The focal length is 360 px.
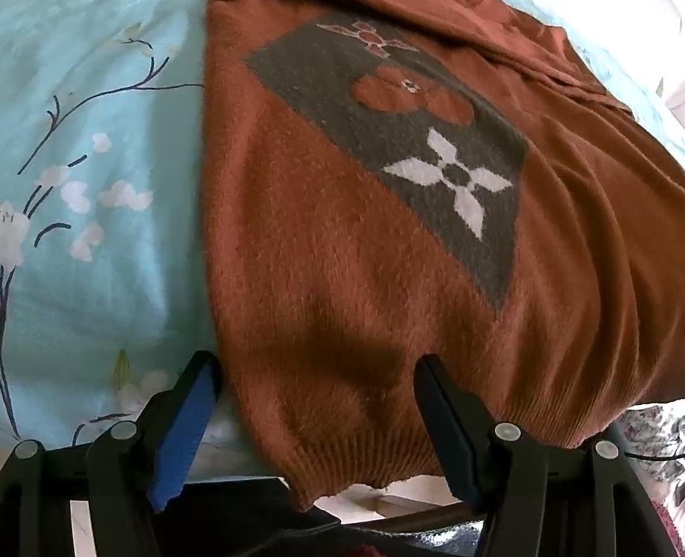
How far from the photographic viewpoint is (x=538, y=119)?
219 mm

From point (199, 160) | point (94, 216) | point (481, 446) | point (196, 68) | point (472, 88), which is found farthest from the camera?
point (472, 88)

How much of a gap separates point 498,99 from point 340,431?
22.9 cm

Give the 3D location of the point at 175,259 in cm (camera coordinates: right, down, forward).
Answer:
(-5.1, -0.6, 10.3)

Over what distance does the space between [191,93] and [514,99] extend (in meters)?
0.222

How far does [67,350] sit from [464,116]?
0.203 meters

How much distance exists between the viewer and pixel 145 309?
99mm

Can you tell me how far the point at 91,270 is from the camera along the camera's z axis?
0.093 meters

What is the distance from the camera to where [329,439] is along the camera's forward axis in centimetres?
11.2

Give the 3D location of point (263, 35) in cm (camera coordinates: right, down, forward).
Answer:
(-4.1, -13.2, 16.4)

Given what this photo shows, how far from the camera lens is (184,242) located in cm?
10.5

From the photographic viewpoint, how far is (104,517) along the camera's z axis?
4.4cm

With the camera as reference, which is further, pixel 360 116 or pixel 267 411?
pixel 360 116

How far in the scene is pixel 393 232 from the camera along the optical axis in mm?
124

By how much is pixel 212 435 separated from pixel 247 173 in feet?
0.294

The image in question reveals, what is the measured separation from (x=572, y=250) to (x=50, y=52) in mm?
293

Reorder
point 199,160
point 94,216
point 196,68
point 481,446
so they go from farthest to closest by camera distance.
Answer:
1. point 196,68
2. point 199,160
3. point 94,216
4. point 481,446

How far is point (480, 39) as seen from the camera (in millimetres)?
252

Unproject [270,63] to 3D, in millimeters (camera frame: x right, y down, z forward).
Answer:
(-33, -103, 151)

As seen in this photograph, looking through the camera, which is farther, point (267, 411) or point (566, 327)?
point (566, 327)

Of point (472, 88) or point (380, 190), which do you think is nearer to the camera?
point (380, 190)

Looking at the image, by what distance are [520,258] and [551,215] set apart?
0.043m
